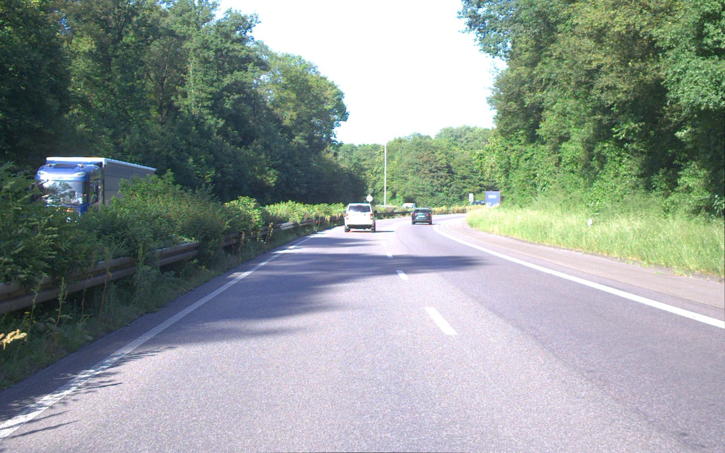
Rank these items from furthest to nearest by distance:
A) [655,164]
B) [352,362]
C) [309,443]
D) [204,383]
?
[655,164], [352,362], [204,383], [309,443]

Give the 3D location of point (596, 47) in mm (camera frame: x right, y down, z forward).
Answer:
(9246, -6792, 50683)

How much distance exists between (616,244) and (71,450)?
33601 millimetres

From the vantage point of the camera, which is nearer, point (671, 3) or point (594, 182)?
point (671, 3)

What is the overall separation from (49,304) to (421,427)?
6.77 meters

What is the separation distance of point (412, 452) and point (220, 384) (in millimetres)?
3405

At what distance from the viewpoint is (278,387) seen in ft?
35.6

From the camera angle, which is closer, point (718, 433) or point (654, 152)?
point (718, 433)

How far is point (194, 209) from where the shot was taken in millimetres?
29539

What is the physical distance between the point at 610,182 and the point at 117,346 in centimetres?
4919

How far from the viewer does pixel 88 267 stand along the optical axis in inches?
589

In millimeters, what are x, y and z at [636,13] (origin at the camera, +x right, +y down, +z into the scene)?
(8023, -6027, 37555)

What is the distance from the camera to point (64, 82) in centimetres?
7239

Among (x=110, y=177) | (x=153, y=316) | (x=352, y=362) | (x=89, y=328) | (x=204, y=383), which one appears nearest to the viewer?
(x=204, y=383)

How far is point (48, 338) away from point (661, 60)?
1193 inches

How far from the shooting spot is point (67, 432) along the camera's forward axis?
8763mm

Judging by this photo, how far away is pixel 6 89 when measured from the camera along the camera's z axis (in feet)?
239

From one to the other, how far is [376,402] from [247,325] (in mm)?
6623

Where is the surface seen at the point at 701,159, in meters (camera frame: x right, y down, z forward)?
(11.77, -2.14, 44.56)

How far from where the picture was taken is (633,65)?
42.1 m

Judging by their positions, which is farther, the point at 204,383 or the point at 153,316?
the point at 153,316

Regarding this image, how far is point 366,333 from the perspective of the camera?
51.3ft

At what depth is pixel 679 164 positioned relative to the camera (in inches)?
1951
